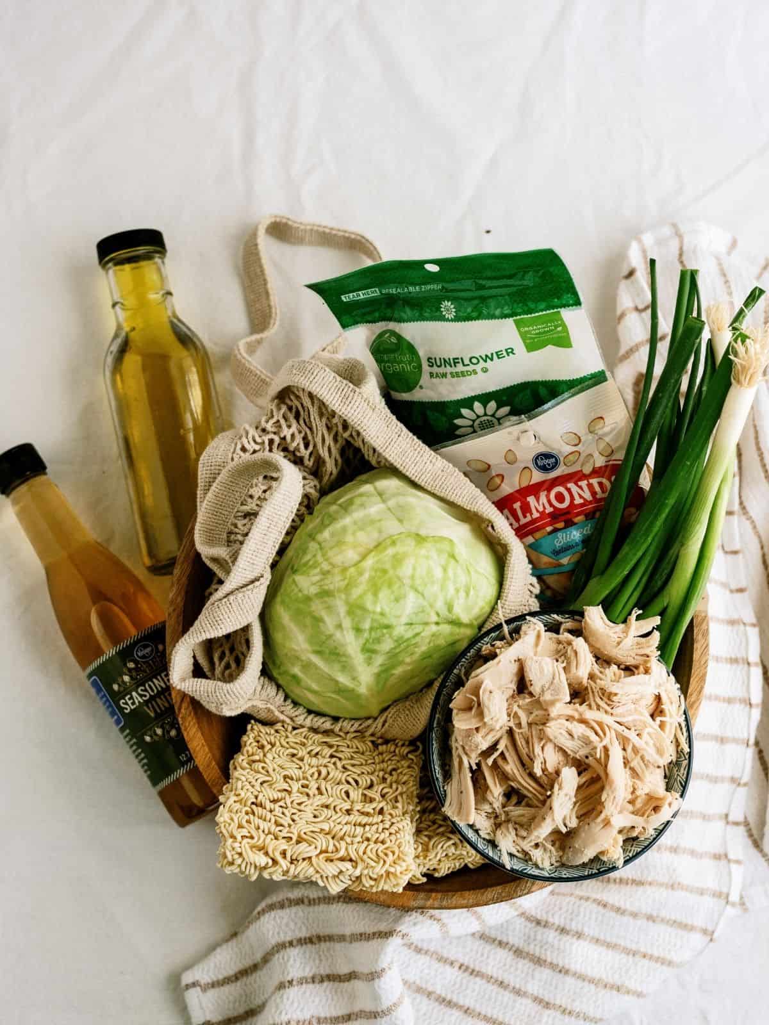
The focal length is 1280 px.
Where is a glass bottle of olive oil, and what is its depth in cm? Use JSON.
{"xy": [155, 392], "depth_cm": 76.0}
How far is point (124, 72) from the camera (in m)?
0.809
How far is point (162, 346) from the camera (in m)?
0.761
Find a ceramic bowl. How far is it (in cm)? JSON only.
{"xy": [444, 765], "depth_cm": 66.9}
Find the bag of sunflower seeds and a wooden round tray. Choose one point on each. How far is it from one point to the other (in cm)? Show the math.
Bag of sunflower seeds: pixel (468, 337), depth ≈ 72.8 cm
Wooden round tray: pixel (228, 736), depth ≈ 72.5 cm
Gap in the image plane ≈ 26.4 cm
Depth gap = 72.8 - 72.5 = 0.3 cm
Straight-line distance = √(gap in the image plane² + depth gap²) = √(26.4² + 0.3²) = 26.4 cm
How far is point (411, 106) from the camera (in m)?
0.828
